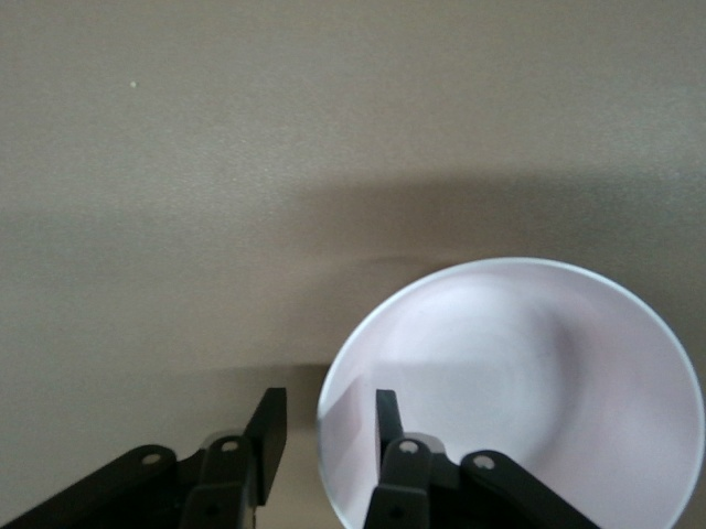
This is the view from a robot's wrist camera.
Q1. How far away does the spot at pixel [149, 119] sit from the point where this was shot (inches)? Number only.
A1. 6.5

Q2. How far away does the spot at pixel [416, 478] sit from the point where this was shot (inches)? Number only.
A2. 4.1

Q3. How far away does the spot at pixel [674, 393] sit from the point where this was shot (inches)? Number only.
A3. 5.4

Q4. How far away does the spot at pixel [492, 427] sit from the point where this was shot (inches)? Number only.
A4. 6.9

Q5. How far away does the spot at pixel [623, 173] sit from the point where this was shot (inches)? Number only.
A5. 6.3

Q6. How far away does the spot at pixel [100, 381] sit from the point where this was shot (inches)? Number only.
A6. 7.2

